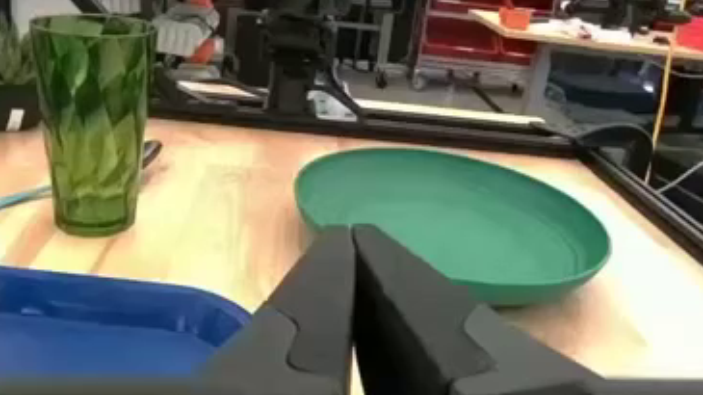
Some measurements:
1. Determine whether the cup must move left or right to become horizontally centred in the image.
right
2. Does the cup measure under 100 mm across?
Yes
